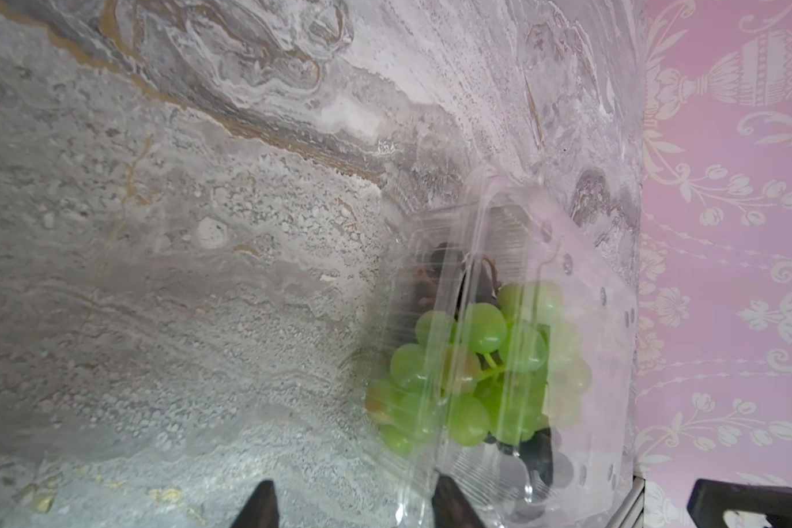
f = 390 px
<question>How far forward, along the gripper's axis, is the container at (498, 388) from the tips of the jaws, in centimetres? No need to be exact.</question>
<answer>6cm</answer>
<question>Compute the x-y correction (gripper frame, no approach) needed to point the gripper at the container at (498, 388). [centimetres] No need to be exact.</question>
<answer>right by 6cm, then down by 2cm</answer>
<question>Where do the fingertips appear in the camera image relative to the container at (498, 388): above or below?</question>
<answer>below</answer>
